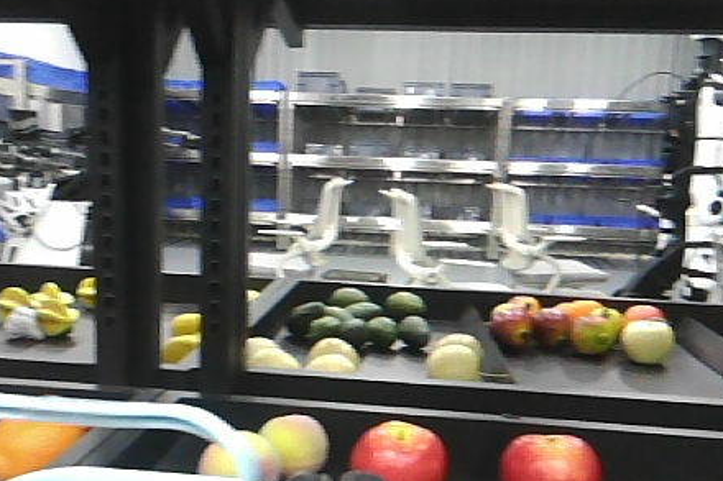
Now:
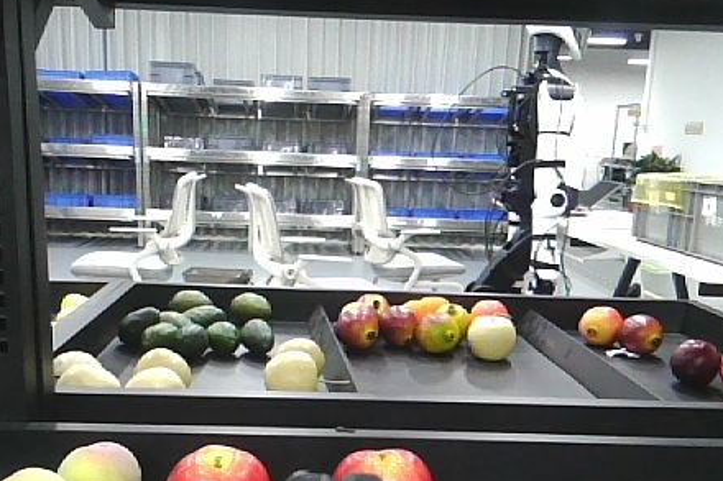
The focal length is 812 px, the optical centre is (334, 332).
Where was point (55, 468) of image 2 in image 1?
[258, 433]
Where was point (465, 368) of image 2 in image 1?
[618, 370]
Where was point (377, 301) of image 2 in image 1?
[528, 303]
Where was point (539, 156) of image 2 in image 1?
[698, 163]
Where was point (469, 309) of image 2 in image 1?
[623, 313]
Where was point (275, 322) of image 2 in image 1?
[429, 320]
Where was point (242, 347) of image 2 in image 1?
[399, 341]
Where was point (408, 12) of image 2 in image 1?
[577, 26]
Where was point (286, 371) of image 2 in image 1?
[449, 363]
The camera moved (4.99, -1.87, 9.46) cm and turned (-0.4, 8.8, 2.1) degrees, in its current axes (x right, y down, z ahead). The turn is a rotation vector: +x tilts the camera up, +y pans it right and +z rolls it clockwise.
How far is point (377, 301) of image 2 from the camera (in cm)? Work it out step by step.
Match in image 1: (528, 303)
Lens distortion: small
With the camera's turn undone = (528, 303) rotated by (0.4, -8.8, -2.1) degrees = (399, 293)
Disparity in x = 399 - 377 = 22 px
Pixels from centre = 399 - 334 = 65 px
Depth = (focal length * move right - pixels from centre * move ahead) / disparity = (812 * 4.99 - 65 * 9.46) / 22 = (4051.88 - 614.9) / 22 = 3436.98 / 22 = 156.2 cm
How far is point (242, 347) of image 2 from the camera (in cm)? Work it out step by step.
Match in image 1: (399, 341)
Lens distortion: small
With the camera's turn undone = (399, 341) rotated by (0.4, -8.8, -2.1) degrees = (274, 335)
Disparity in x = 274 - 242 = 32 px
Pixels from centre = 274 - 334 = -60 px
Depth = (focal length * move right - pixels from centre * move ahead) / disparity = (812 * 4.99 - (-60) * 9.46) / 32 = (4051.88 - (-567.6)) / 32 = 4619.48 / 32 = 144.4 cm
